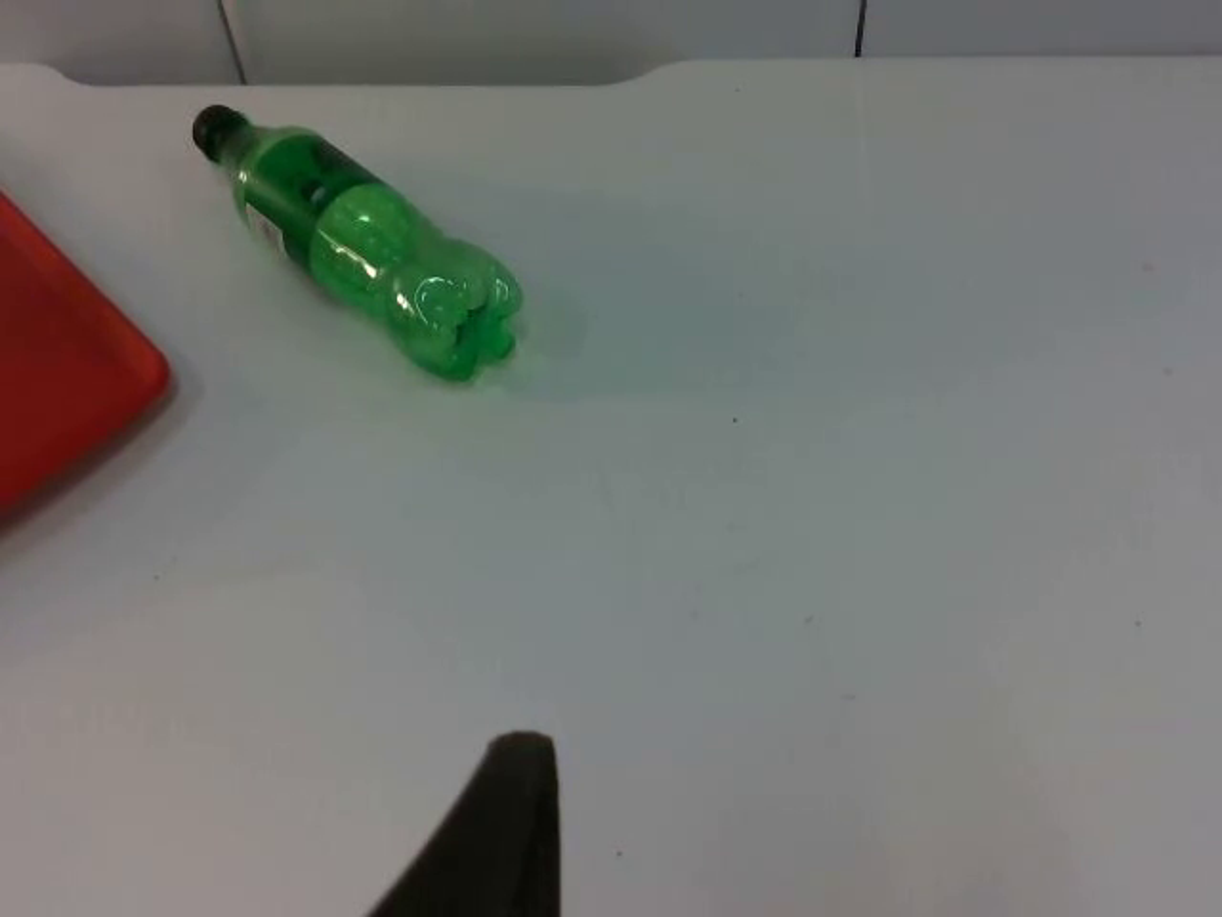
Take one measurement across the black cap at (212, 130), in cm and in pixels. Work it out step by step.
Actual size: about 2.7 cm
Endpoints: (199, 148), (229, 109)
Size in pixels = sqrt((229 - 199)^2 + (148 - 109)^2) = 49 px
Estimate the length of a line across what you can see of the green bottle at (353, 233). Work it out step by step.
Actual size: about 5.7 cm
Endpoints: (317, 280), (391, 187)
Size in pixels = sqrt((391 - 317)^2 + (280 - 187)^2) = 119 px
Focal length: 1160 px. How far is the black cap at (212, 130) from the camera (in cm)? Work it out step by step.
Distance = focal length * actual size / size in pixels = 1160 * 2.7 / 49 = 63.9 cm
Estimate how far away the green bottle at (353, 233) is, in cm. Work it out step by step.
Distance = focal length * actual size / size in pixels = 1160 * 5.7 / 119 = 55.6 cm
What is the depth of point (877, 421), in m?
0.53
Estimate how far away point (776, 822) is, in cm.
40.8
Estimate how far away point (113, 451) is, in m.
0.54
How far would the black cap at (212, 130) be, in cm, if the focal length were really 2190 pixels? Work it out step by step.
Distance = focal length * actual size / size in pixels = 2190 * 2.7 / 49 = 120.7 cm
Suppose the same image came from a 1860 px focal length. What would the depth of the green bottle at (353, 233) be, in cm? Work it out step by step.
Distance = focal length * actual size / size in pixels = 1860 * 5.7 / 119 = 89.1 cm
